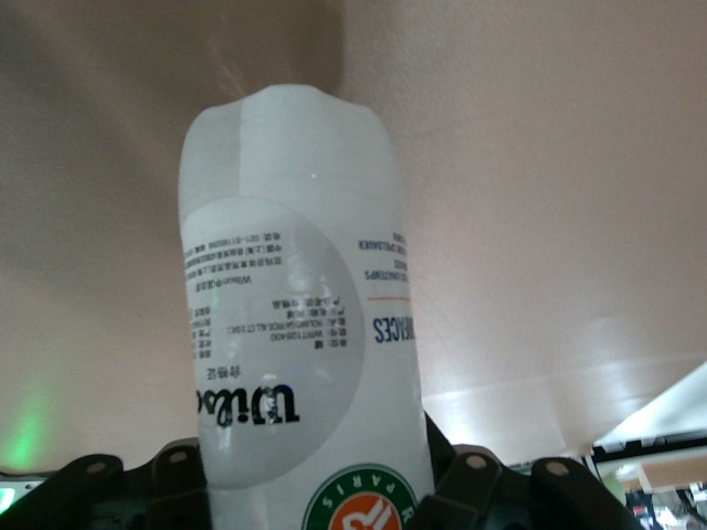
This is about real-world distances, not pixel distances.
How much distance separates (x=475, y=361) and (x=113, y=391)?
0.360 metres

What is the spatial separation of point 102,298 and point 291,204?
0.224 meters

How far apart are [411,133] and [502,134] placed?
0.044 m

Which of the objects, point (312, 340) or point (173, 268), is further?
point (173, 268)

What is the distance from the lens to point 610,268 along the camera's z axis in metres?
0.321

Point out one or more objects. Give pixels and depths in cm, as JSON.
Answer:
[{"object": "labelled can", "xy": [298, 320], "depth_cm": 10.5}]

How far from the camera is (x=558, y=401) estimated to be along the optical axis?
636 millimetres

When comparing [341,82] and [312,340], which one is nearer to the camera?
[312,340]

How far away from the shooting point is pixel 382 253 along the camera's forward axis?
117 mm

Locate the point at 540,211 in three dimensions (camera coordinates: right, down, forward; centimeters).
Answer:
(10.9, -3.5, 25.4)

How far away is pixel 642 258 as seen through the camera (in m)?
0.314

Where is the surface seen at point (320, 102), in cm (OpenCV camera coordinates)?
(-1.0, -4.7, 12.0)

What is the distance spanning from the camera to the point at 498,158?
0.214 meters

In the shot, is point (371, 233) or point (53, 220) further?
point (53, 220)

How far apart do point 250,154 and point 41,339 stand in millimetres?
289

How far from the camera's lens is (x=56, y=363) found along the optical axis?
1.122 feet

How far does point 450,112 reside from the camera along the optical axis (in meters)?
0.188

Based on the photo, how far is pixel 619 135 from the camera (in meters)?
0.211
